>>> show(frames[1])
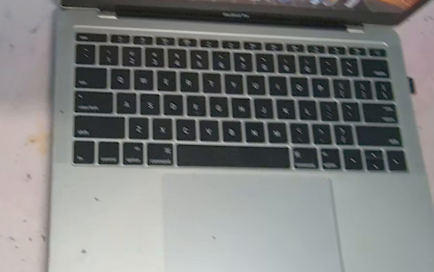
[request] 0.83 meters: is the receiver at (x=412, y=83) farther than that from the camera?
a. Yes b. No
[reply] b
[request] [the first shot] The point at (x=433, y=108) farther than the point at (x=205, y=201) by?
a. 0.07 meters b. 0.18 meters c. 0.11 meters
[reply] c
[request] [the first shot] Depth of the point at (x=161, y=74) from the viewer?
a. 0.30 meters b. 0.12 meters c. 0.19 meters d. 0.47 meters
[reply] a
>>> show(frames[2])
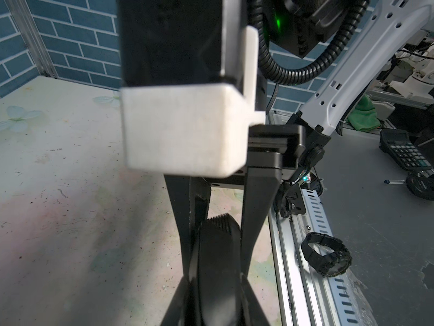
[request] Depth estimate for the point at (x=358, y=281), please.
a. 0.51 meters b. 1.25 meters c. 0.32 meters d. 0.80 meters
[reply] c
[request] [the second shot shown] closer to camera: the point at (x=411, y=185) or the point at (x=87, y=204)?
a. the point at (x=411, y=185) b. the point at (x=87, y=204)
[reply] b
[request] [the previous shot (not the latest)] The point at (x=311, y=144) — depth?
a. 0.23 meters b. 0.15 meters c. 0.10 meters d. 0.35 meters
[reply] d
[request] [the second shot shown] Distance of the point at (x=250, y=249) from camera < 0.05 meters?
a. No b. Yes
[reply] a
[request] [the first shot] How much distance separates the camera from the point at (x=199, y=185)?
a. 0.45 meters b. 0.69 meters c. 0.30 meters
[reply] c
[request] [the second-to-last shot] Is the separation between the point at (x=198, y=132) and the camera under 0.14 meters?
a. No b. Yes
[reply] a
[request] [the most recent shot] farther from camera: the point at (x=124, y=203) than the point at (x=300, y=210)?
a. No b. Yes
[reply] a
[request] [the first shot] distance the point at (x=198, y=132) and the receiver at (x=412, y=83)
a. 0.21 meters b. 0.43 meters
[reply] a
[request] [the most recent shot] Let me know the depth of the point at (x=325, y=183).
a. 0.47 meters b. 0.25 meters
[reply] a
